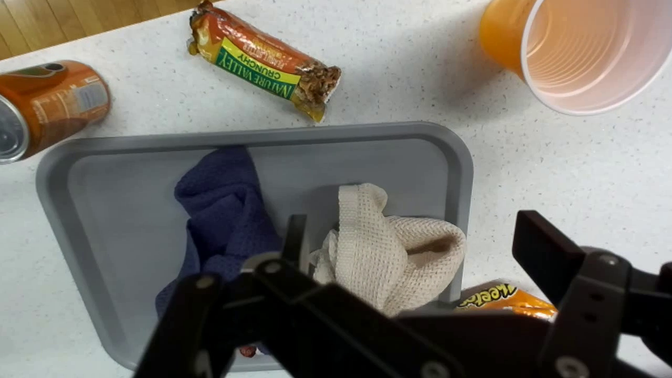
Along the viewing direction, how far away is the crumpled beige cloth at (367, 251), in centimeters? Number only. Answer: 36.4
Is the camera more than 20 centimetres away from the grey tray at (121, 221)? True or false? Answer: True.
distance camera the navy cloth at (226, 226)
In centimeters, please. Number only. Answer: 36.0
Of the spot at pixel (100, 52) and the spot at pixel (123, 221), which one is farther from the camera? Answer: spot at pixel (123, 221)
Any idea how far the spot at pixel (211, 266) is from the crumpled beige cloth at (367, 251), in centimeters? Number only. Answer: 14.0
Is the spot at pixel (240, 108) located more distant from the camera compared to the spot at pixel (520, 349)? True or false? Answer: True.
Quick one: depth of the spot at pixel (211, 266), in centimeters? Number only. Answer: 32.7
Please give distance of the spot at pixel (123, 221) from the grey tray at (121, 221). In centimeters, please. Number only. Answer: 0.2
